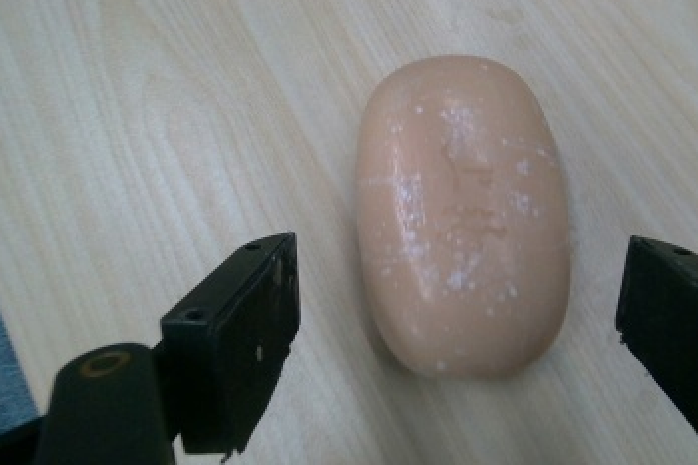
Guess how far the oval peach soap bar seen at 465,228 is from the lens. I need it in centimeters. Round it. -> Roughly 11 cm.
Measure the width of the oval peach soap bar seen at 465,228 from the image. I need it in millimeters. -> That'd be about 56 mm.
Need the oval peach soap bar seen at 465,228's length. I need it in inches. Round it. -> around 3 in
